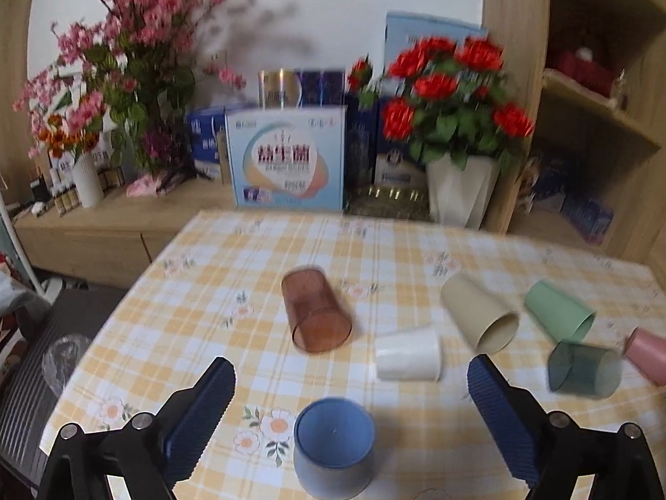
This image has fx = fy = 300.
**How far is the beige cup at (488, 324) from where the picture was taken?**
31.3 cm

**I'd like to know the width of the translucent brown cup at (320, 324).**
5.9 cm

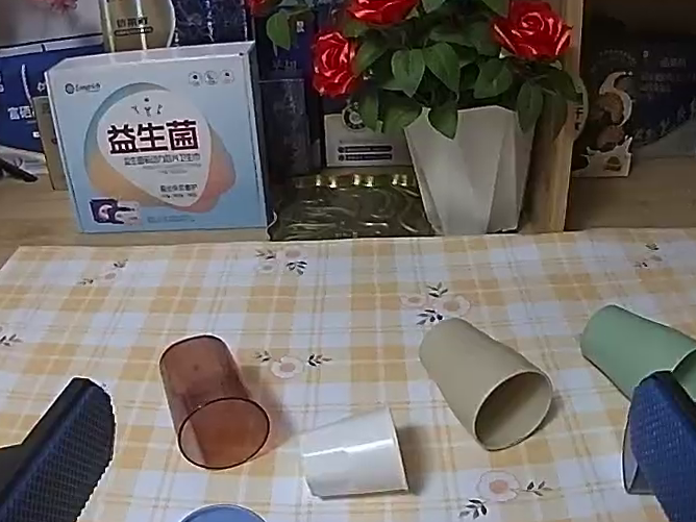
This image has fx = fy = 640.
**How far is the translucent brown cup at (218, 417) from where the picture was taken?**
42.9 cm

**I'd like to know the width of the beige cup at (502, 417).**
6.4 cm

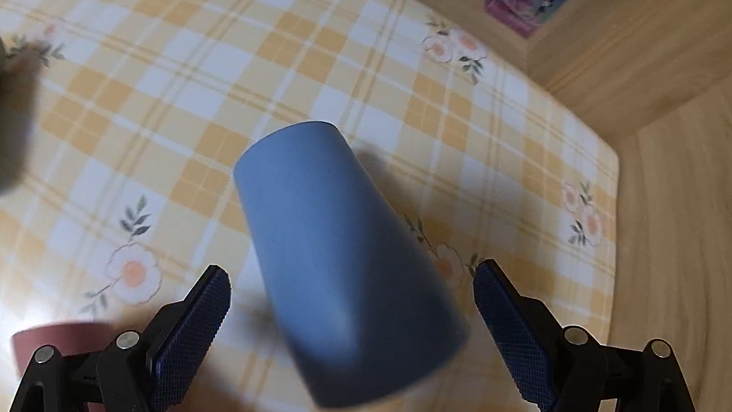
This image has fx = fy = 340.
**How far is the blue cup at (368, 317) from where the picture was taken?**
10.1 cm

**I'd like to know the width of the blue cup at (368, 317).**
5.8 cm

